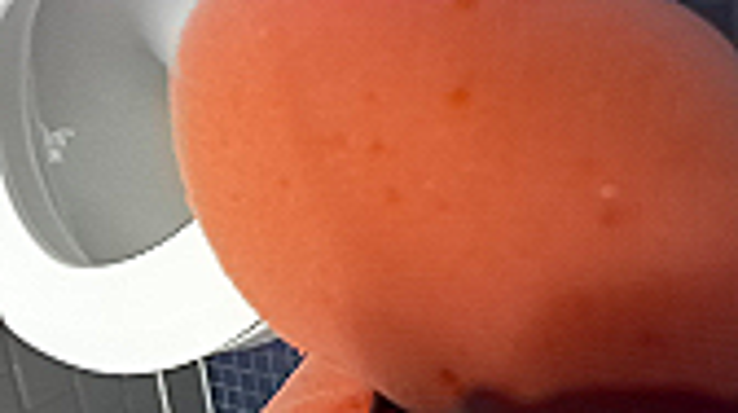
Comparing the spot at pixel (256,362) and the spot at pixel (46,380), the smaller distance from the camera belongs to the spot at pixel (46,380).
Between the spot at pixel (252,362) and the spot at pixel (46,388), the one that lies farther from the camera is the spot at pixel (252,362).
